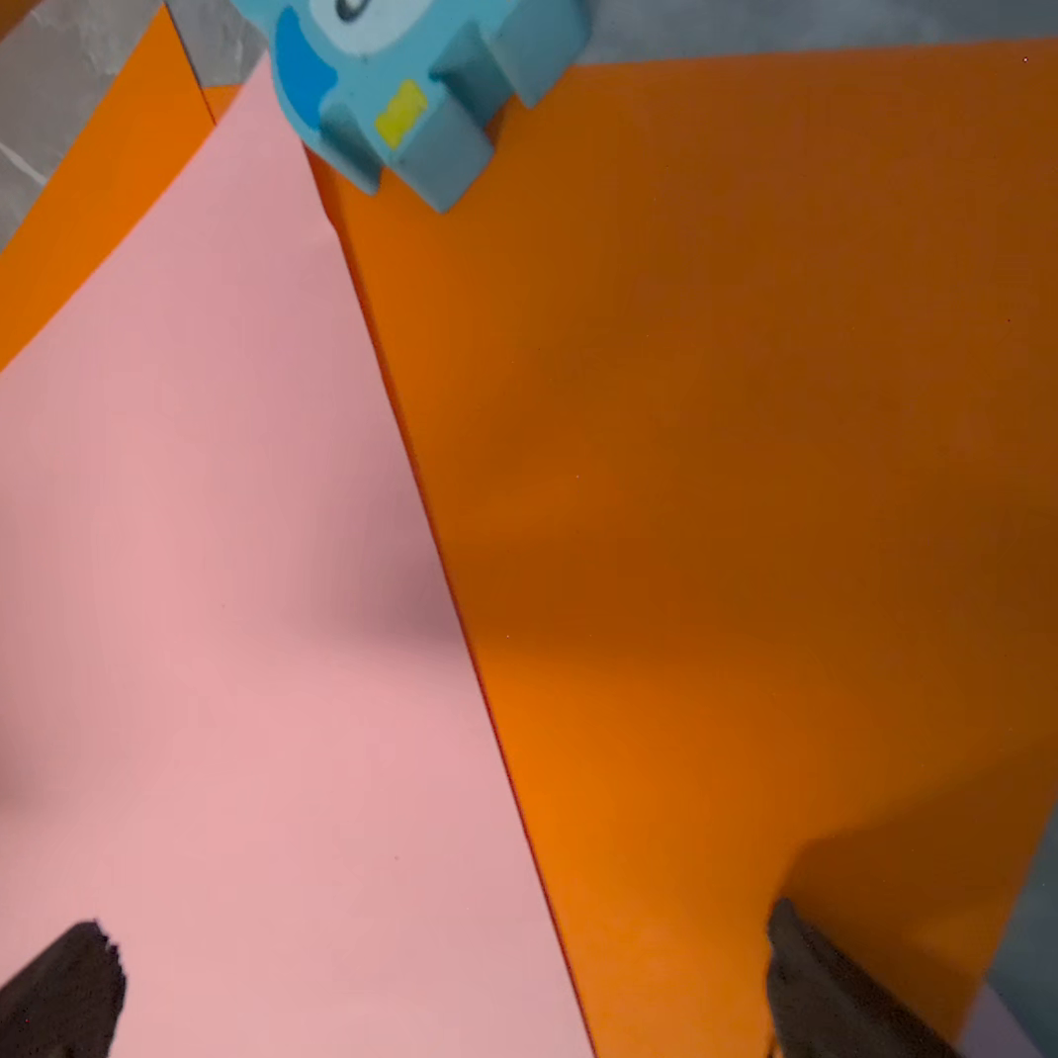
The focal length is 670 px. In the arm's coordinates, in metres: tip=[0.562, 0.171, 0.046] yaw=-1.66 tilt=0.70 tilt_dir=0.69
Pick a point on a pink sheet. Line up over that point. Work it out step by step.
Pink sheet: pixel (178, 618)
Going straight down, the gripper lands at: (531, 875)
Offset right in the picture: about -0.094 m
Offset up in the picture: about 0.042 m
Picture right, in the arm's axes = (cos(yaw), sin(yaw)) = (cos(-1.66), sin(-1.66)) = (-0.089, -0.996)
Picture up, in the arm's axes = (-sin(yaw), cos(yaw)) = (0.996, -0.089)
Move = offset right * picture right + offset up * picture up = -0.094 * (-0.089, -0.996) + 0.042 * (0.996, -0.089) = (0.050, 0.090) m
New position = tip + move = (0.562, 0.171) + (0.050, 0.090) = (0.612, 0.261) m
Length of the move = sqrt(0.050^2 + 0.090^2) = 0.103 m
Already lined up (within 0.02 m)? 0.103 >= 0.02, so no
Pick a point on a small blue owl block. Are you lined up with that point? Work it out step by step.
Small blue owl block: pixel (412, 83)
Going straight down, the gripper lands at: (531, 875)
Offset right in the picture: about -0.014 m
Offset up in the picture: about 0.129 m
Picture right, in the arm's axes = (cos(yaw), sin(yaw)) = (cos(-1.66), sin(-1.66)) = (-0.089, -0.996)
Picture up, in the arm's axes = (-sin(yaw), cos(yaw)) = (0.996, -0.089)
Move = offset right * picture right + offset up * picture up = -0.014 * (-0.089, -0.996) + 0.129 * (0.996, -0.089) = (0.130, 0.002) m
New position = tip + move = (0.562, 0.171) + (0.130, 0.002) = (0.692, 0.173) m
Length of the move = sqrt(0.130^2 + 0.002^2) = 0.130 m
Lined up (within 0.02 m)? 0.130 >= 0.02, so no
